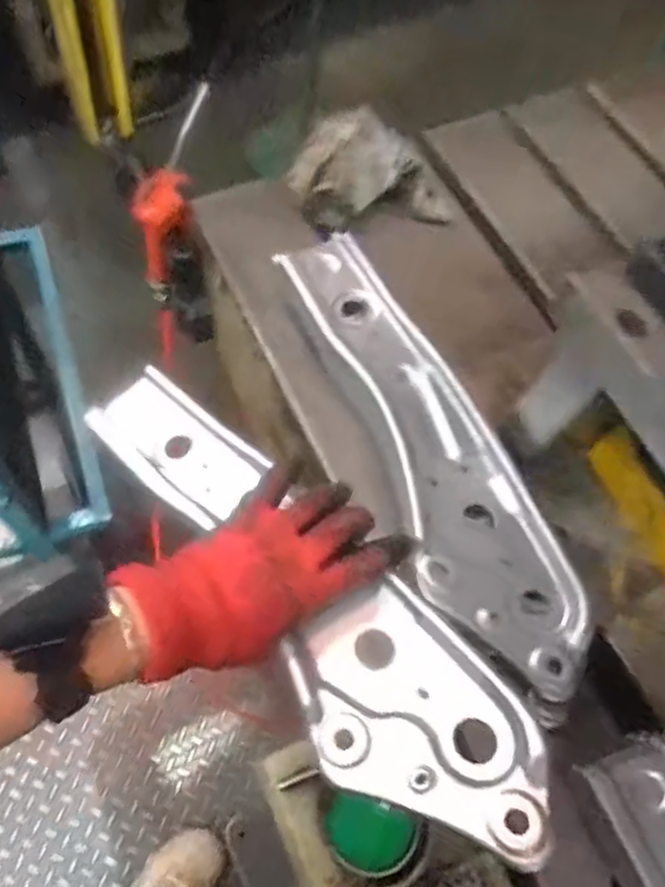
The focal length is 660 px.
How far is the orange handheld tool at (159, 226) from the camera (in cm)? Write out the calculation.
Edges: (158, 168), (158, 300)
Actual size parallel to the image plane ≈ 15.9 cm
Size in the image = 300 − 168 = 132 px
Depth = focal length × actual size ÷ size in the image = 660 × 15.9 ÷ 132 = 79.5 cm
